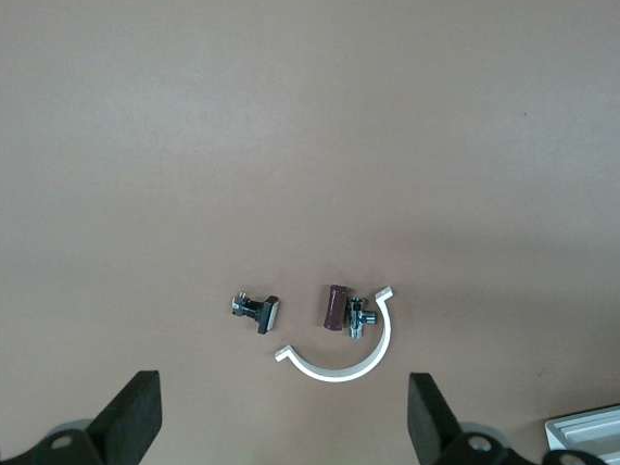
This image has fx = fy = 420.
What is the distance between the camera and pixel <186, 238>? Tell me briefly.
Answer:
Maybe 24.5 in.
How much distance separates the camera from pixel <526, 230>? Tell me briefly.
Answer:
Estimated at 23.7 in.
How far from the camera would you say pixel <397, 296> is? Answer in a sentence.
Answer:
It's roughly 24.5 in from the lens.
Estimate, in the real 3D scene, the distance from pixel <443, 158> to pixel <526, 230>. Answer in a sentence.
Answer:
I get 6.3 in.
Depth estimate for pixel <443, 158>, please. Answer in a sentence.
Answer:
It's 23.3 in away.
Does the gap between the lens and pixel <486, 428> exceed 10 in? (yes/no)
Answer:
yes
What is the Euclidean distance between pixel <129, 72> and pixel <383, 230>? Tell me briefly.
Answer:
About 16.6 in.
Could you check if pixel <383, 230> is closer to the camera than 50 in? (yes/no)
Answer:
yes
